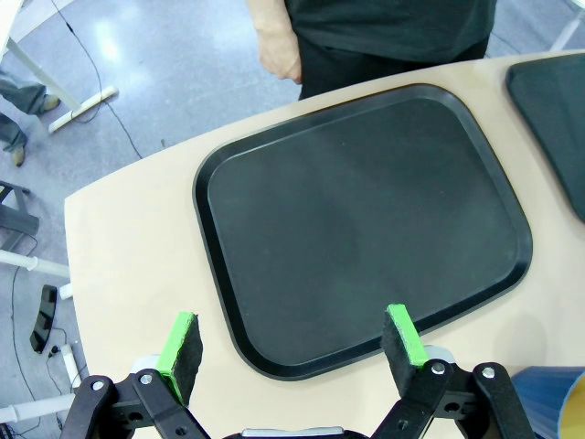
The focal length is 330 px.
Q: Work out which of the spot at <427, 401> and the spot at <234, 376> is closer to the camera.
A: spot at <427, 401>
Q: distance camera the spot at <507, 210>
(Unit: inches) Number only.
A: 12.8
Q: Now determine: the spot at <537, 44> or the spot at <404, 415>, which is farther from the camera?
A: spot at <537, 44>
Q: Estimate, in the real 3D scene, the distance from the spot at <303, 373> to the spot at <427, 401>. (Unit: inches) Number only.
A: 9.1
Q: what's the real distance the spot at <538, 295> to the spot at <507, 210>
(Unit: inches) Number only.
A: 4.2
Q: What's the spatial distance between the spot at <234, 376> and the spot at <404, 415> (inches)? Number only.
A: 10.7
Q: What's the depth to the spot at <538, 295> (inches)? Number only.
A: 11.7
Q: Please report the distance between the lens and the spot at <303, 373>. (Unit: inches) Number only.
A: 11.4
